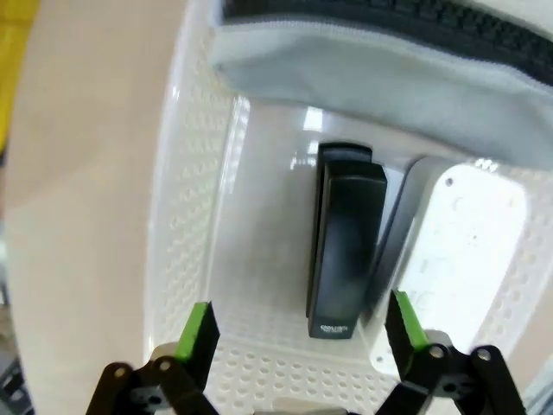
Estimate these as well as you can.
1. Tell me the distance from the viewpoint to the surface at <62, 90>. Round it.
approximately 20 cm
2. Is the surface at <257, 364> nearer than 17 cm to the camera or not? Yes or no?
no
3. What is the distance between the camera and the surface at <18, 128>? Round it.
approximately 21 cm
4. Guess how far the surface at <336, 156> is from the lens. Round it.
approximately 17 cm
